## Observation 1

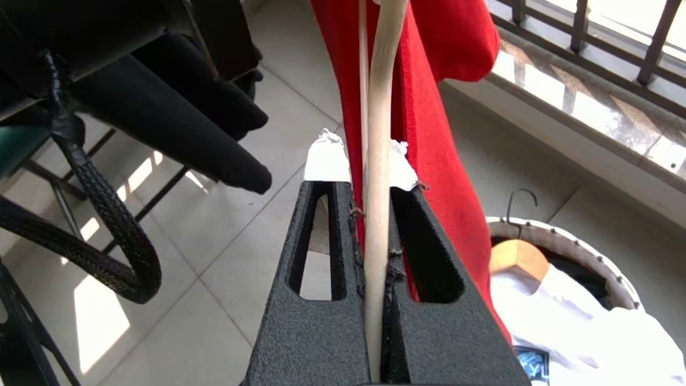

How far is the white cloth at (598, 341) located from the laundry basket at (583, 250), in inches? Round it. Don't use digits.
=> Six inches
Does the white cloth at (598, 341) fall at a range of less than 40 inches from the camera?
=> Yes
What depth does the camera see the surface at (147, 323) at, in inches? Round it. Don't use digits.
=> Fifty-eight inches
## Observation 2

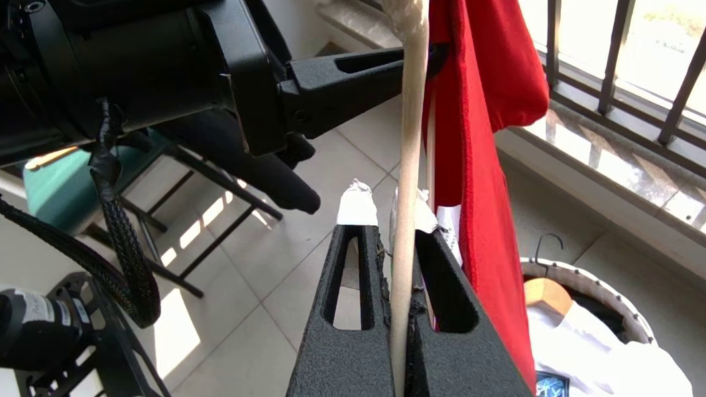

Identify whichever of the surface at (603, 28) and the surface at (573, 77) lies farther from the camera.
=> The surface at (573, 77)
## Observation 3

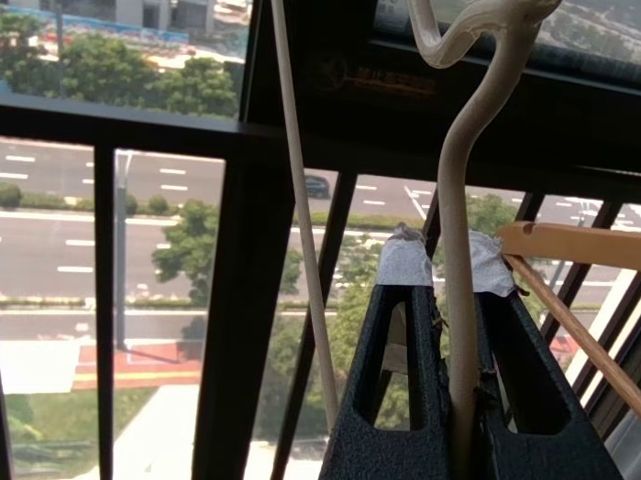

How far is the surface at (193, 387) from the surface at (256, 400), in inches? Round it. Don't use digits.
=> Four inches
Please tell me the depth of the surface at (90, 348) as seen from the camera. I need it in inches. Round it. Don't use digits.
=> Thirty-three inches
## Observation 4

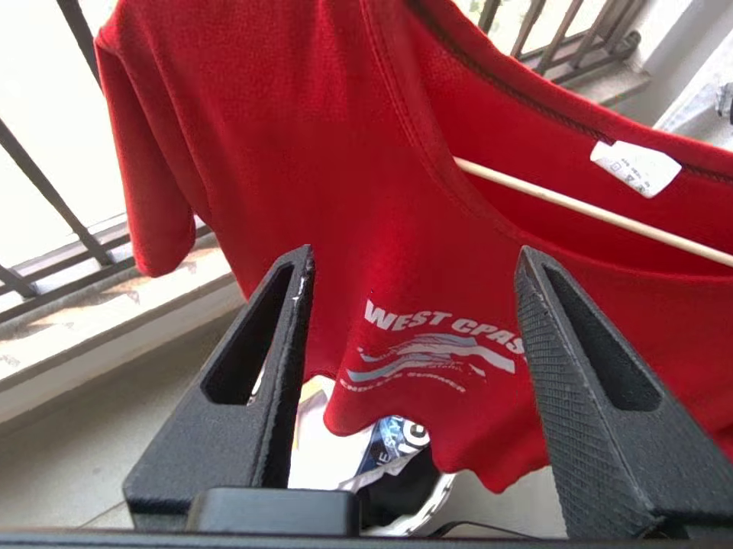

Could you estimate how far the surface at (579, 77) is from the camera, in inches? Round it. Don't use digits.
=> Forty-eight inches
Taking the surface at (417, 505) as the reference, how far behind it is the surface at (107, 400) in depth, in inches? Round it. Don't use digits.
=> Fourteen inches
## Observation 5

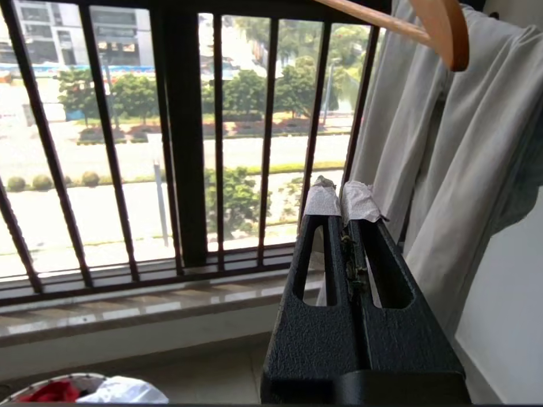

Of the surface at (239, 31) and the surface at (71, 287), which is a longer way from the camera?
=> The surface at (71, 287)
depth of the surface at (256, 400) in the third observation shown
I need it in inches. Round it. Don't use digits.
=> Thirty-six inches
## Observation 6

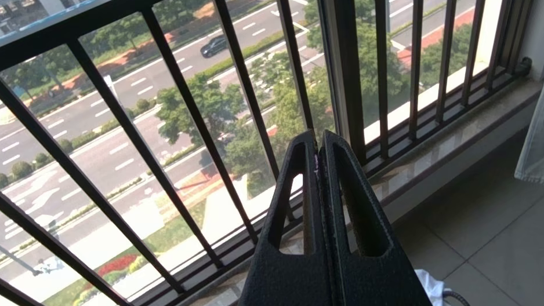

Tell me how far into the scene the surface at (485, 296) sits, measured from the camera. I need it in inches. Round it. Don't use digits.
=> Forty-eight inches
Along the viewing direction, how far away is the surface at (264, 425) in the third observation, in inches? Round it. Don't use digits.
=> Thirty-eight inches
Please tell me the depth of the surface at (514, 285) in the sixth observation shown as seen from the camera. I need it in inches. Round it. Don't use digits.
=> Forty-eight inches
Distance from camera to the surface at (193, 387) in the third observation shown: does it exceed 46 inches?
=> No
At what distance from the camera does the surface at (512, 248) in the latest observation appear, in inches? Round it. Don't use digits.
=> Fifty-one inches
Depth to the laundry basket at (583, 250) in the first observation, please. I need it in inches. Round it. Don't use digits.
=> Thirty-two inches
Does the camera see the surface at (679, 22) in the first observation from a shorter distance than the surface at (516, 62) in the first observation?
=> Yes
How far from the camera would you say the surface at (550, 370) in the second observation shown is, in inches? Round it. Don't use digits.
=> Twenty-nine inches
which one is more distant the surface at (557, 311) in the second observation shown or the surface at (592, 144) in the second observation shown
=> The surface at (592, 144) in the second observation shown
